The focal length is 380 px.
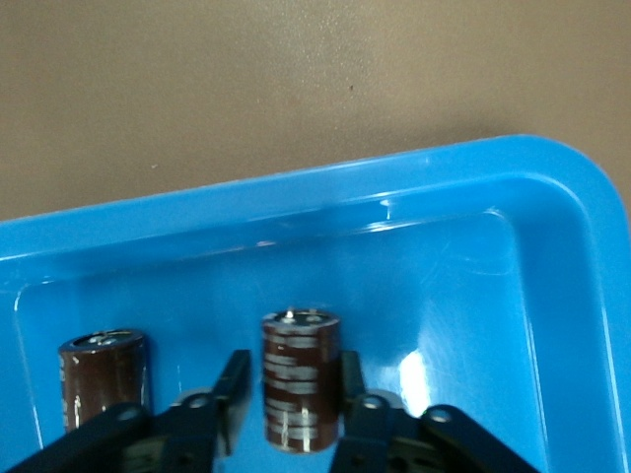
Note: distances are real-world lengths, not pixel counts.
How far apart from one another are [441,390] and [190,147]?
14.8cm

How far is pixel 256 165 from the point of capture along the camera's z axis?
6.35 inches

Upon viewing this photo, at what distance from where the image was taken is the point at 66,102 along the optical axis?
163 mm

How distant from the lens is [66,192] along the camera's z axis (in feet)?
0.540

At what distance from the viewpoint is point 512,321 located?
0.520 feet

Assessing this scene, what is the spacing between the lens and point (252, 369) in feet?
0.532

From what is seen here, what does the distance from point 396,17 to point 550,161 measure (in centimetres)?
8.6

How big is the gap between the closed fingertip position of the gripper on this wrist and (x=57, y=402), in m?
0.104

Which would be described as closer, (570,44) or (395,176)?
(395,176)

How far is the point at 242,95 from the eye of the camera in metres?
0.161

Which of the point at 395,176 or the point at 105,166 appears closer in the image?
the point at 395,176

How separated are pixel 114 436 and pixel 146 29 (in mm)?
156

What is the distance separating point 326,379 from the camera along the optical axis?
0.447ft

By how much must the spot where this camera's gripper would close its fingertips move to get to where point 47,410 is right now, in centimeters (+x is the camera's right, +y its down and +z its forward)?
(-10.8, 1.2, 0.1)

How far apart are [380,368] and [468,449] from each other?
0.068 metres

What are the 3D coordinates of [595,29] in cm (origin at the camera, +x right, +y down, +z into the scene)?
(11.3, -8.7, 15.5)

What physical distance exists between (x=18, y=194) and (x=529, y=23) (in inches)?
9.02

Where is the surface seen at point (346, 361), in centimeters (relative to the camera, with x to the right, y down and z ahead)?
(1.1, 4.6, 14.7)

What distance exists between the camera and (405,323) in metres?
0.160

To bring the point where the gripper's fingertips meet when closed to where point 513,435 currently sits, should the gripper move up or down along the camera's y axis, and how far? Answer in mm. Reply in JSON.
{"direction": "down", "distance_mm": 20}

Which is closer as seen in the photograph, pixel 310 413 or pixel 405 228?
pixel 310 413

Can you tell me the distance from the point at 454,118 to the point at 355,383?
0.369 ft

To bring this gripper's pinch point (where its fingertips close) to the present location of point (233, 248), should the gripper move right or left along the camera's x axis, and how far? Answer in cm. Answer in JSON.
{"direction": "left", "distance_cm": 2.5}

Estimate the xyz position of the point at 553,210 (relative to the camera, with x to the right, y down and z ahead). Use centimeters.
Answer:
(8.4, -1.1, 13.5)

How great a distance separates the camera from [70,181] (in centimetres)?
16.4
